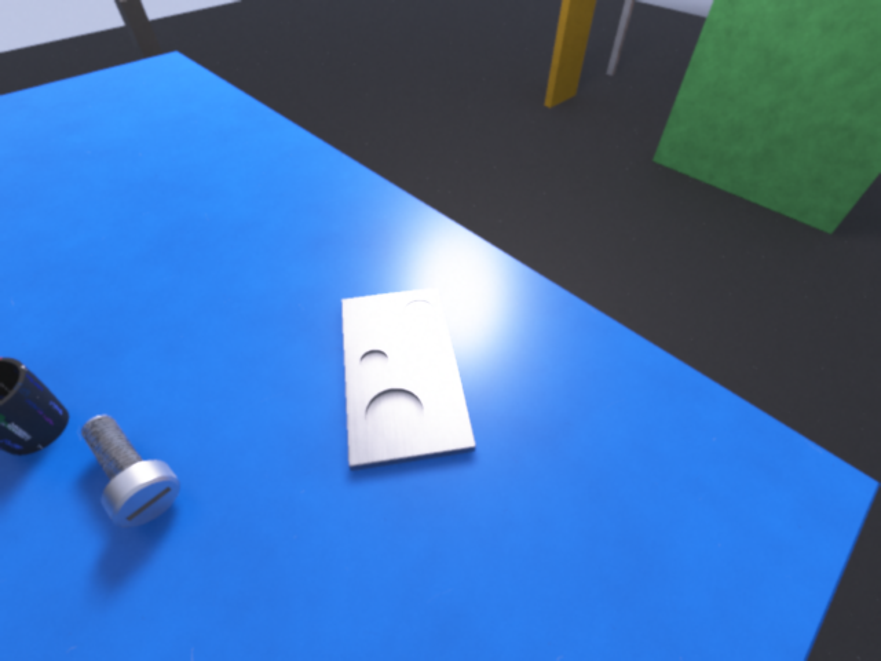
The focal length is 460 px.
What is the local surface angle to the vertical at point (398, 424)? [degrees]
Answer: 90
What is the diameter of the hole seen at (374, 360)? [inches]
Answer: 0.9
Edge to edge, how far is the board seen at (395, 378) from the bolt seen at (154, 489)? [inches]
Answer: 4.1
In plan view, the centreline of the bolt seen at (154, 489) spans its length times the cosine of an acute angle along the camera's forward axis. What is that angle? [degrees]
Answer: 48
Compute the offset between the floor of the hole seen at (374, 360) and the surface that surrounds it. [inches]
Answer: 0.2
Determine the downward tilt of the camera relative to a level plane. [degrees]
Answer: 49
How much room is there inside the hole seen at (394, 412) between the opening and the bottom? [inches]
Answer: 0.2
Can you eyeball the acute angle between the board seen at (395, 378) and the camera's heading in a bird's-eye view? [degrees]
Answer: 10
